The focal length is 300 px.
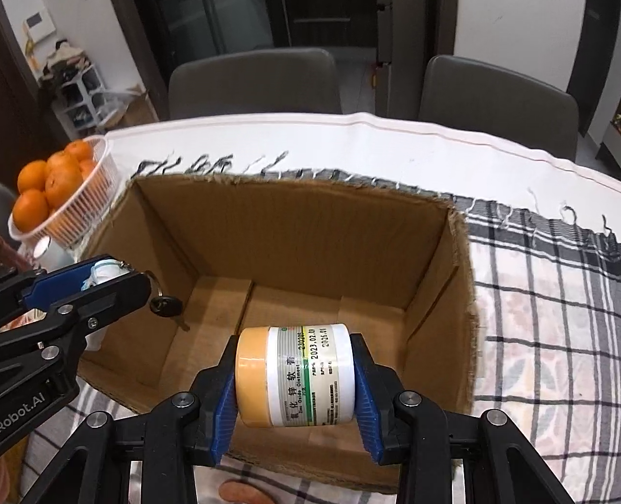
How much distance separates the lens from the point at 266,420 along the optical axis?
0.294ft

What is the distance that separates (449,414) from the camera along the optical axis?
0.240 ft

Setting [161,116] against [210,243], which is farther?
[161,116]

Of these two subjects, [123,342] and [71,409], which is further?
[71,409]

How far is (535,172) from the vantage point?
1.261ft

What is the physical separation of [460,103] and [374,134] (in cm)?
20.3

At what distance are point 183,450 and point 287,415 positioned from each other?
3.9 cm

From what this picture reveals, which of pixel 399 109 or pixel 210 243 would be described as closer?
pixel 210 243

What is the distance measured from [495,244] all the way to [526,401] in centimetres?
18.5

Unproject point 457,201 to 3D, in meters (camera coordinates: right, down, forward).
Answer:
(0.191, -0.067, 0.352)

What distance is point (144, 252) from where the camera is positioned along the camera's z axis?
21.9cm

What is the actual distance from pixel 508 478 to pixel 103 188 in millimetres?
547

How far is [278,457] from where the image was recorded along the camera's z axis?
0.10 meters

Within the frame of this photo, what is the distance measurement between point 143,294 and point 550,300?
15.18 inches

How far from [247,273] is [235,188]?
11.4cm

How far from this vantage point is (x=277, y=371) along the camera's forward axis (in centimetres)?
8.9

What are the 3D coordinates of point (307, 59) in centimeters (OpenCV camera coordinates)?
(0.0, -34.6, 45.4)

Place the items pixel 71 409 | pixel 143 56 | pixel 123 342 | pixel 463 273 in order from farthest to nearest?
pixel 143 56 > pixel 71 409 > pixel 123 342 > pixel 463 273

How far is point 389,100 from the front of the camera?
1.45 meters

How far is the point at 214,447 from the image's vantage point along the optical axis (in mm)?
61

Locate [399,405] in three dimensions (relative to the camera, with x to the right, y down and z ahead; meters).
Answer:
(0.026, 0.043, 0.074)

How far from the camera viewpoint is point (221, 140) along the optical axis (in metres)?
0.48

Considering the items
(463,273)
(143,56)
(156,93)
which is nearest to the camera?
(463,273)
